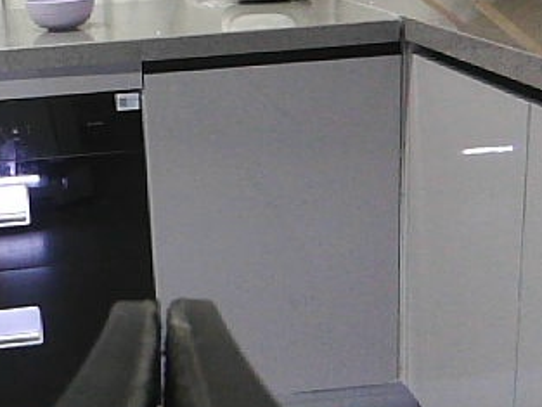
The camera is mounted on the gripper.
distance from the point at 59,12 to the point at 231,310? I need it in feet. Round it.

Between the point at 59,12 and the point at 231,310, the distance is 2 ft.

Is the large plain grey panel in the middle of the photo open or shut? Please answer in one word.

Shut

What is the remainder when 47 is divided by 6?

The remainder is 5.

Please compute the straight-line distance between the point at 167,97 and the point at 341,314. I need it in feet. Round it.

The point at 167,97 and the point at 341,314 sit about 2 ft from each other.

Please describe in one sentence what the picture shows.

The picture shows a kitchen corner with pale grey cabinet fronts, a glossy black unit on the left, a lilac bowl on the countertop, and two dark gripper fingers in the foreground.

From the viewpoint of this shot, is the point at 179,49 under 2 ft away?

no

Let me know the depth of the point at 59,12. I need it in feet. Round it.

From the viewpoint of this photo, the point at 59,12 is 5 ft away.

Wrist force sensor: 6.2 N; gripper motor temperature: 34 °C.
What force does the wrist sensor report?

6.2 N

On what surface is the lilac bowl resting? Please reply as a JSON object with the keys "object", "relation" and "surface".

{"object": "lilac bowl", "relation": "on", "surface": "countertop"}

